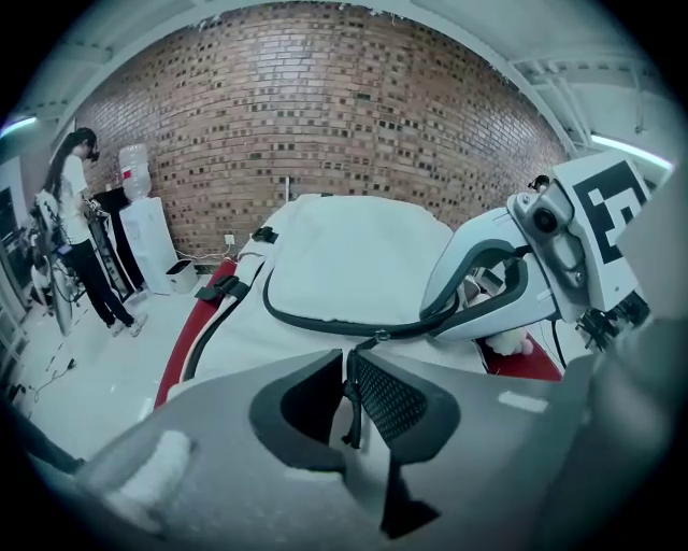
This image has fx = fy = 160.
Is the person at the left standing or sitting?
The person at the left is standing.
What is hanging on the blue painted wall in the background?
The wall is brown brick, not blue.
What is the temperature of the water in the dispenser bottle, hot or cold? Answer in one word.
Unknown
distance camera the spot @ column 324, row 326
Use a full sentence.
In camera coordinates, the spot @ column 324, row 326 has a depth of 6.0 in.
